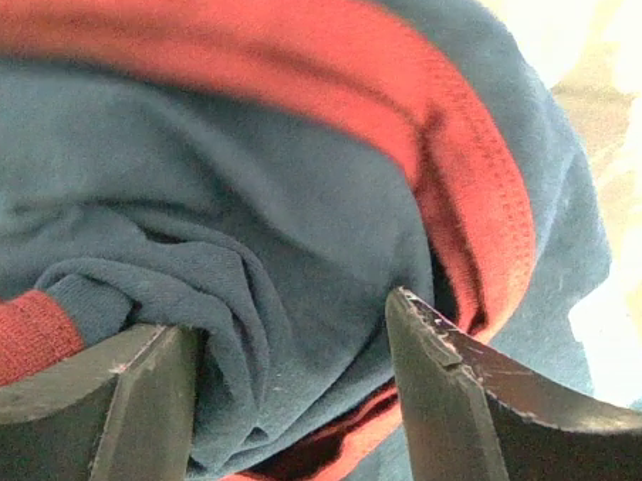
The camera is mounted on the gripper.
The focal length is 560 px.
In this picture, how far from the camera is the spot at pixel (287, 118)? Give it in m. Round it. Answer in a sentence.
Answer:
The spot at pixel (287, 118) has a depth from the camera of 0.12 m.
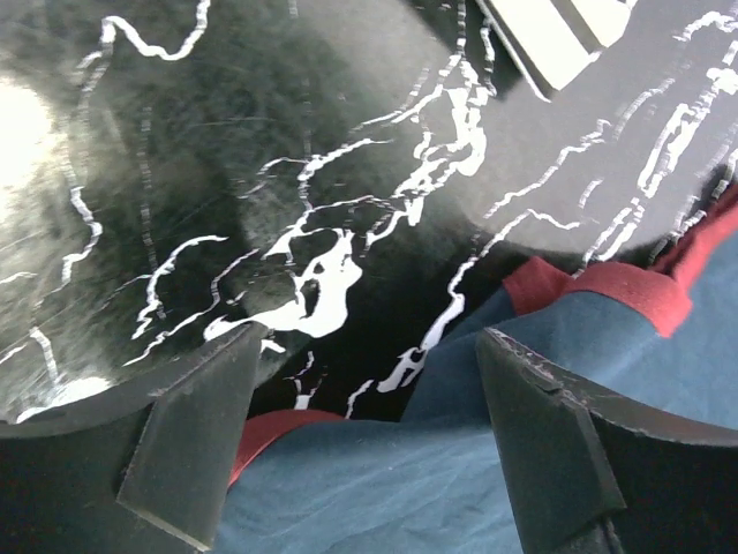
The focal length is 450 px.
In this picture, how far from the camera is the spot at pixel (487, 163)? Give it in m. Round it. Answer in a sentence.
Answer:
The spot at pixel (487, 163) has a depth from the camera of 0.17 m.
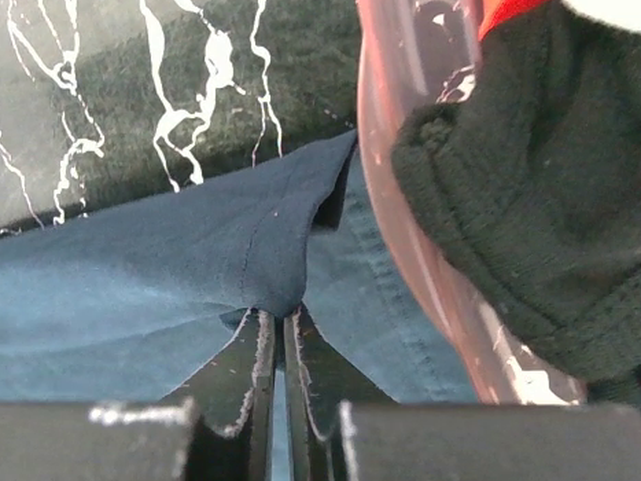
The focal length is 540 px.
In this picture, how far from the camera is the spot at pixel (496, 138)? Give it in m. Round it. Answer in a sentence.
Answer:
The spot at pixel (496, 138) has a depth from the camera of 0.09 m.
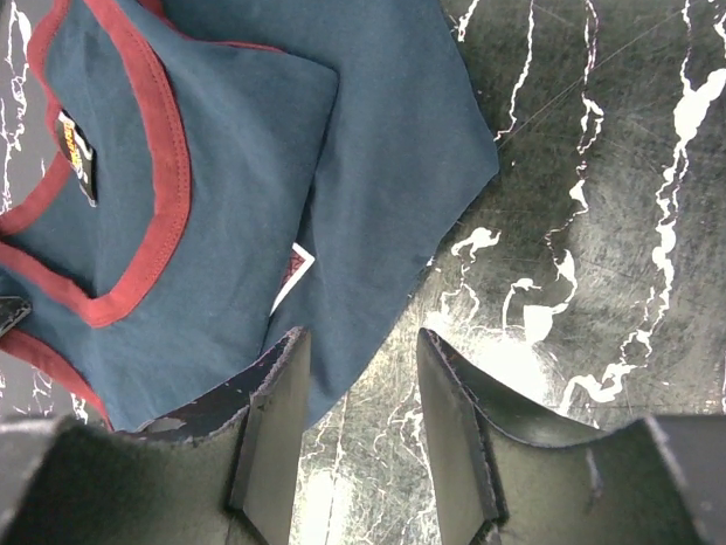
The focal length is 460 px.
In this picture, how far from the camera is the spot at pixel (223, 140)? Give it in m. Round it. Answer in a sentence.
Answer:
The spot at pixel (223, 140) has a depth from the camera of 0.21 m.
